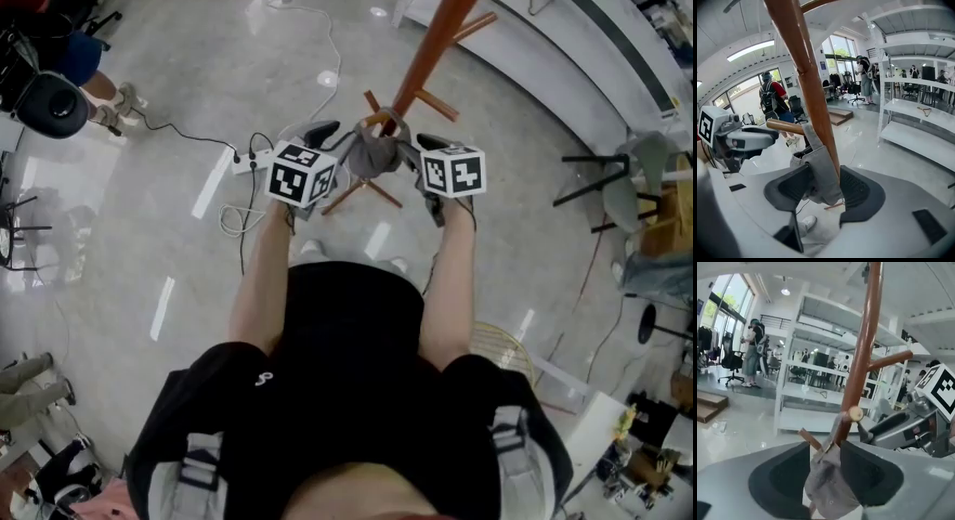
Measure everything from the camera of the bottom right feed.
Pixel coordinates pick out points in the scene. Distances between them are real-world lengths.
From pixel <819, 323> to pixel <783, 298> it is 316 cm.
A string stretched from pixel <820, 307> to pixel <885, 311> would measure 171 cm.
The distance from the camera to pixel <820, 307> is 123 cm.
